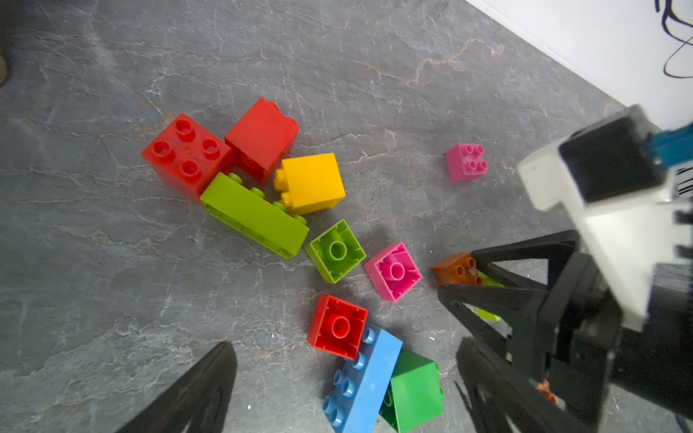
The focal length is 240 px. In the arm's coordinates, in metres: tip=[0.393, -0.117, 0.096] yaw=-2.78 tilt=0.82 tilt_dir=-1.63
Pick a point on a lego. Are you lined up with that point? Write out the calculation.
Lego: at (352, 405)
Where the gripper would land if lowered straight down: (294, 324)
Error right in the image ≈ 0.032 m
Error up in the image ≈ -0.042 m
Image right, in the arm's axes = (cos(yaw), sin(yaw)) = (cos(-2.78), sin(-2.78)) = (-0.935, -0.354)
Image up, in the arm's axes = (-sin(yaw), cos(yaw)) = (0.354, -0.935)
Move = error right * image right + error up * image up = 0.032 * (-0.935, -0.354) + (-0.042) * (0.354, -0.935) = (-0.045, 0.028) m
Goal = tip + move = (0.393, -0.117) + (-0.045, 0.028) = (0.348, -0.089) m
Length of the move = sqrt((-0.045)^2 + 0.028^2) = 0.053 m
Lined up (within 0.02 m)? 0.053 >= 0.02, so no
